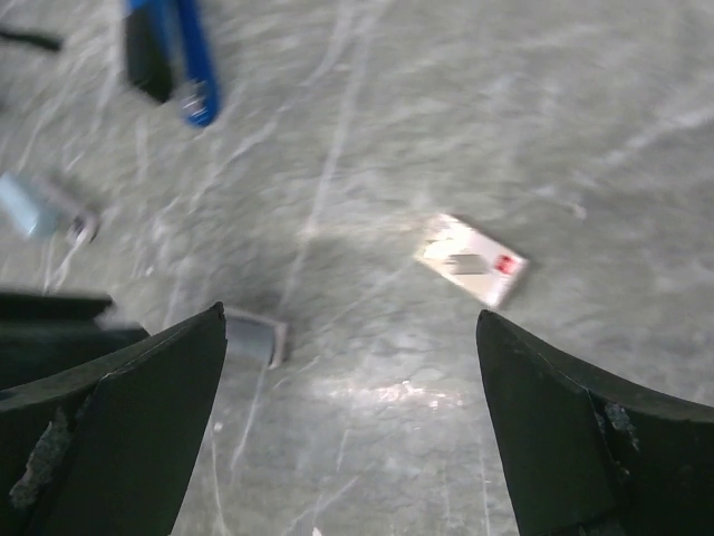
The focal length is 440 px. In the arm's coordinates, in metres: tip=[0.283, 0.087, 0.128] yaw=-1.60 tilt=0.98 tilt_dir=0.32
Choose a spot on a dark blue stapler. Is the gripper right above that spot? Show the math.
Dark blue stapler: at (170, 66)
Where the gripper would land: (453, 301)
Gap right in the image ~ -0.187 m
Gap up in the image ~ 0.161 m
Image right, in the arm's axes = (cos(yaw), sin(yaw)) = (cos(-1.60), sin(-1.60)) = (-0.029, -1.000)
Image up, in the arm's axes = (-sin(yaw), cos(yaw)) = (1.000, -0.029)
Move = gap right * image right + gap up * image up = -0.187 * (-0.029, -1.000) + 0.161 * (1.000, -0.029) = (0.166, 0.182) m
Goal = tip + move = (0.283, 0.087) + (0.166, 0.182) = (0.449, 0.269) m
Length of the move = sqrt(0.166**2 + 0.182**2) = 0.246 m
Lined up (within 0.02 m)? 0.246 >= 0.02, so no
